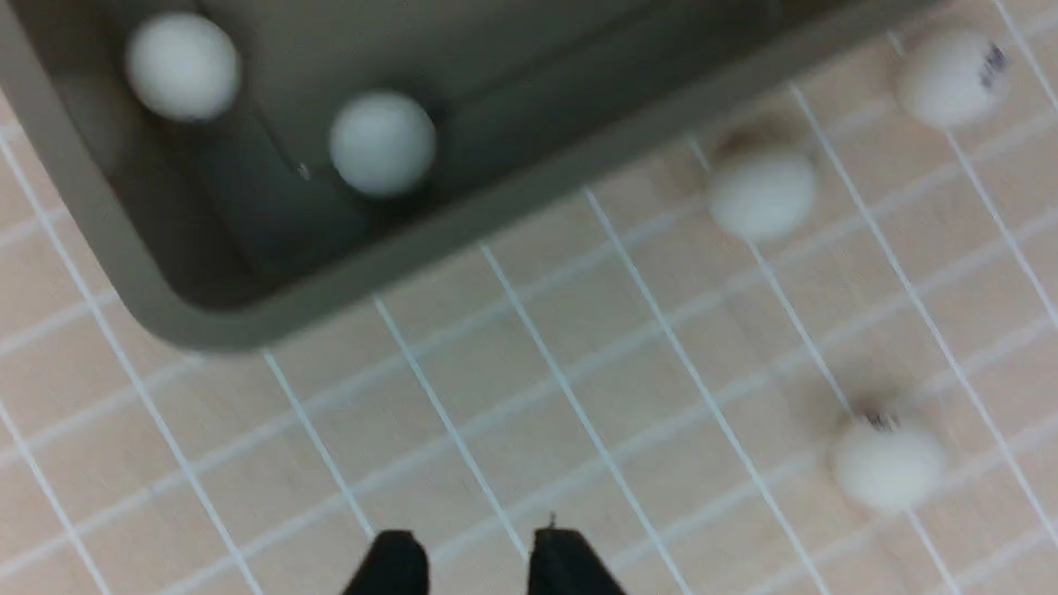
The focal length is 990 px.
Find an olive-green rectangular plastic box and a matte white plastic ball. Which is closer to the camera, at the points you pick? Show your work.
Olive-green rectangular plastic box: at (223, 327), depth ≈ 29.3 cm
Matte white plastic ball: at (762, 190), depth ≈ 36.9 cm
Compare the depths: 29.3 < 36.9
Closer to the camera: olive-green rectangular plastic box
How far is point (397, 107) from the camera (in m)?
0.354
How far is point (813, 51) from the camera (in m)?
0.314
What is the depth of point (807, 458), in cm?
39.8
